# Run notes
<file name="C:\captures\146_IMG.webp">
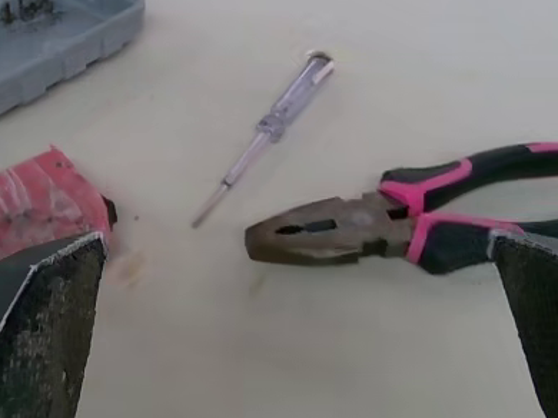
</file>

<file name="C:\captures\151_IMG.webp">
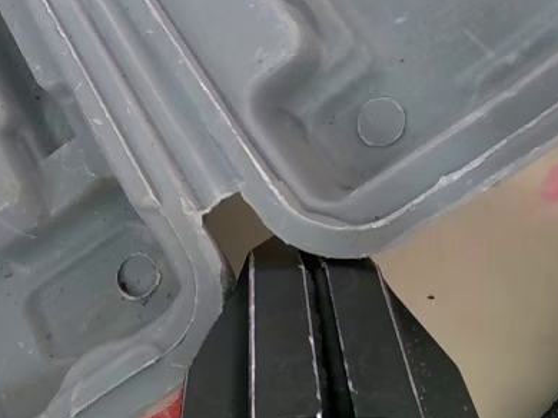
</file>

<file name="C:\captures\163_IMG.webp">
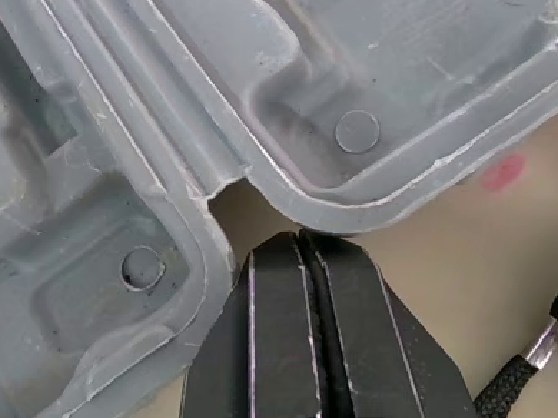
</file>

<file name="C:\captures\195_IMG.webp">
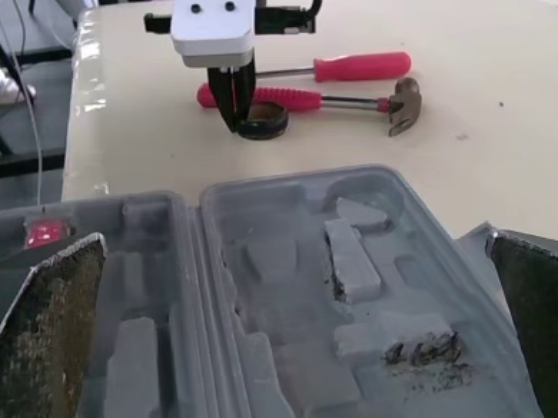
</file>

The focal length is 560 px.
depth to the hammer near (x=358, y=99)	449 millimetres
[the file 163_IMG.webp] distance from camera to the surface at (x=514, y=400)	96 millimetres
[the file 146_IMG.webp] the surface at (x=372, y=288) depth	204 millimetres
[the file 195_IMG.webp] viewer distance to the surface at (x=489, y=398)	226 millimetres
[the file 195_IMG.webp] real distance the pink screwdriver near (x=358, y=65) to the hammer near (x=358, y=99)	42 millimetres
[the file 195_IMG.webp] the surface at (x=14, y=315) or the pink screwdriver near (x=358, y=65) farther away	The pink screwdriver near (x=358, y=65)
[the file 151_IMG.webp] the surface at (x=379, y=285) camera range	81 millimetres
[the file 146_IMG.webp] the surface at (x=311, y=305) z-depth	197 millimetres
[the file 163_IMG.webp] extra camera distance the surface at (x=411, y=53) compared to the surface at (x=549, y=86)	23 millimetres
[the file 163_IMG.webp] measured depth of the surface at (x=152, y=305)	101 millimetres
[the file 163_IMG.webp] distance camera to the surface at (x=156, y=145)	91 millimetres
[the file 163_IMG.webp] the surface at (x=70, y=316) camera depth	103 millimetres
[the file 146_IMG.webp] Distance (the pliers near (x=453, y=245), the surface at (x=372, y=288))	32 millimetres
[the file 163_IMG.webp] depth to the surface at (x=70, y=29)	101 millimetres
